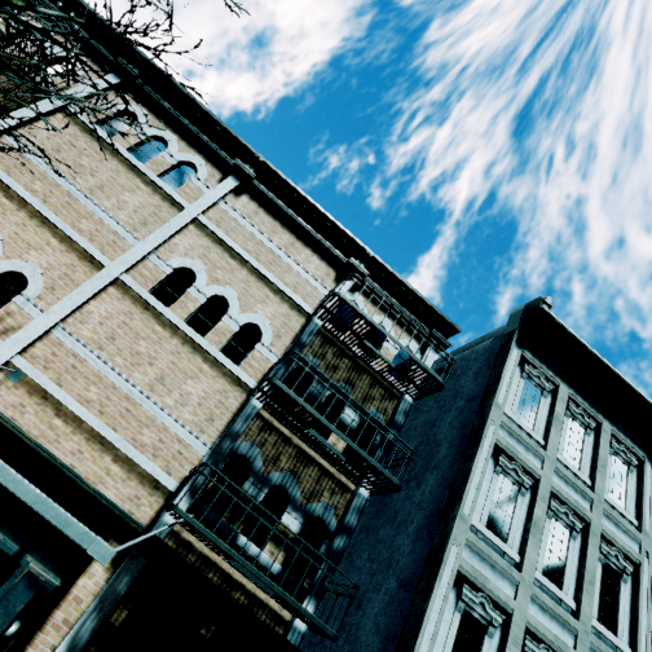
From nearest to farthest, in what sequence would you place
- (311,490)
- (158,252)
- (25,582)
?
1. (25,582)
2. (311,490)
3. (158,252)

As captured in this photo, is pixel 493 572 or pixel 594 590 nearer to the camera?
pixel 493 572

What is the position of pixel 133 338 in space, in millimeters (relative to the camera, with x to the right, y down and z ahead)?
(-3867, 242, 8032)

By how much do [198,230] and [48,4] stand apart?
7386 millimetres

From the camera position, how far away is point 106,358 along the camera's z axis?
764 centimetres

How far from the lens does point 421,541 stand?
29.6 ft

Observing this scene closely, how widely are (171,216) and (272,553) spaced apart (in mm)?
7576

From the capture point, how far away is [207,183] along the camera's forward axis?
10.5m

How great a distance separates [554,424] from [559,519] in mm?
2248

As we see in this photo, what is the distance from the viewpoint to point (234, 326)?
9.17 meters

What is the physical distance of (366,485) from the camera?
8.67m

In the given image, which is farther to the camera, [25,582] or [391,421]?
[391,421]

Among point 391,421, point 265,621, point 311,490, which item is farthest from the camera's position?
point 391,421

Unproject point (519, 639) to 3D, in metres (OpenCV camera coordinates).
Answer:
(3.59, 5.87, 8.06)

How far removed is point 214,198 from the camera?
10.2 m

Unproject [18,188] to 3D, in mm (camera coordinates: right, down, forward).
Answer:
(-6346, -2843, 8084)

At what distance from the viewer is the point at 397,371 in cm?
1003

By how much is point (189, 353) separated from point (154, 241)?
270 centimetres

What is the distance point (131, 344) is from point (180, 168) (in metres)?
5.14

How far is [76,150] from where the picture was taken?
9.14 metres

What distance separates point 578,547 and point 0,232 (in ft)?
46.5

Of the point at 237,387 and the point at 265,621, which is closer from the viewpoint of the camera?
the point at 265,621

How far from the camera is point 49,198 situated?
8384mm
